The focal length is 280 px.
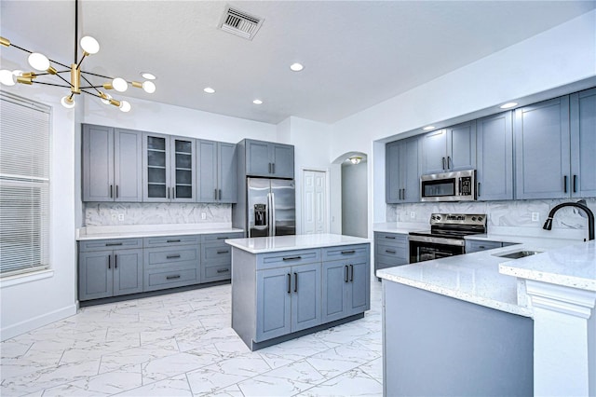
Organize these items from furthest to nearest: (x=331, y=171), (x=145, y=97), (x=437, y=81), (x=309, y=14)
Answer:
1. (x=331, y=171)
2. (x=145, y=97)
3. (x=437, y=81)
4. (x=309, y=14)

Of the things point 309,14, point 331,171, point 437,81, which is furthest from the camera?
point 331,171

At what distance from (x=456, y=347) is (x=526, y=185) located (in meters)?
2.79

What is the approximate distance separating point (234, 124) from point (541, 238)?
4.89 m

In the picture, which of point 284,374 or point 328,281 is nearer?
point 284,374

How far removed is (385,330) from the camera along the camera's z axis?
4.88ft

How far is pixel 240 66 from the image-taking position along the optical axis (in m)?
3.38

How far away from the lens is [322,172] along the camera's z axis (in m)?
5.71

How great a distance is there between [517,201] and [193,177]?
4.62m

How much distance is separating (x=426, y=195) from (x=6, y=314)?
5069 millimetres

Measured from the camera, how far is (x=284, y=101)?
449 centimetres

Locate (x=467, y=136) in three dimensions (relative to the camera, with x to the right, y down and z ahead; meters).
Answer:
(2.22, -0.81, 3.67)

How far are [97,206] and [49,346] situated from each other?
7.07 feet

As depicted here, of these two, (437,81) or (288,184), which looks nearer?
(437,81)

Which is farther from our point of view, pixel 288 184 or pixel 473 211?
pixel 288 184

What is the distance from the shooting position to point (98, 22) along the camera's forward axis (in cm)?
252

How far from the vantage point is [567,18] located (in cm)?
252

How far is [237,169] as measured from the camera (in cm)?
500

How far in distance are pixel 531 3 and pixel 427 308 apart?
8.92 ft

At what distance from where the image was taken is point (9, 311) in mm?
2693

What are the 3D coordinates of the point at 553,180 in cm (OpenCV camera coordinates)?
(265, -19, 290)

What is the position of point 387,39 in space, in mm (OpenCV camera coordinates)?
(908, -1604, 2818)

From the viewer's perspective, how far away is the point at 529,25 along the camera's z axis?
262 centimetres
